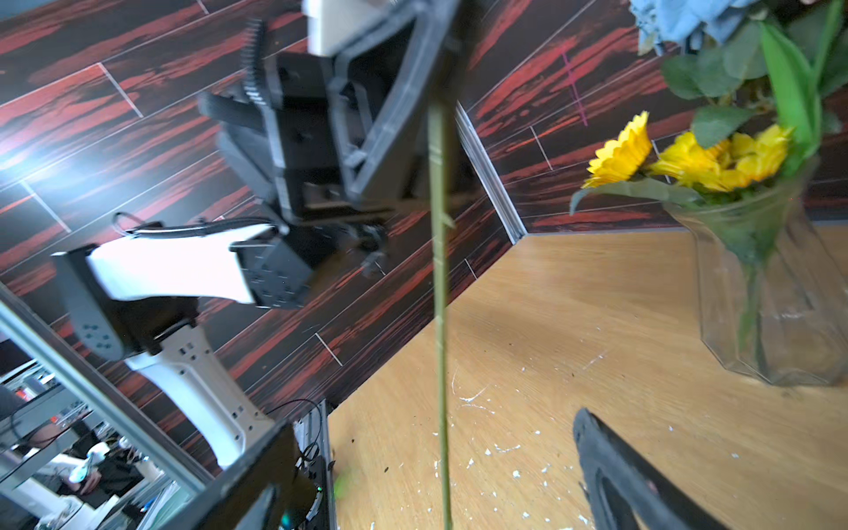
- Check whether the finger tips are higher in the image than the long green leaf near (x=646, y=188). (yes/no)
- No
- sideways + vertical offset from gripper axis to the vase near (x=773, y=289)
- Right 29.0 cm / down 4.3 cm
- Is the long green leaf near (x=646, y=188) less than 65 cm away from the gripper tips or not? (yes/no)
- Yes
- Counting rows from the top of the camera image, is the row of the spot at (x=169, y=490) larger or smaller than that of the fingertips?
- Larger
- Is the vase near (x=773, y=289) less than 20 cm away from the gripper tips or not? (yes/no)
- No
